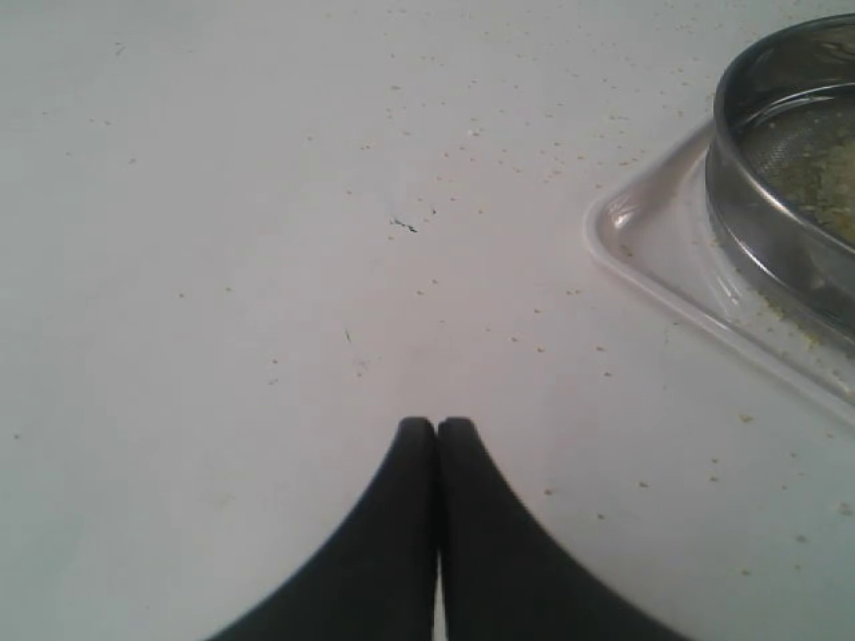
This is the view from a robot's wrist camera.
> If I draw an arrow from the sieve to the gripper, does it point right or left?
left
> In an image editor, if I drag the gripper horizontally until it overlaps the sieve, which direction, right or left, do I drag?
right
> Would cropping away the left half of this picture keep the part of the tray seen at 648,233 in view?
yes
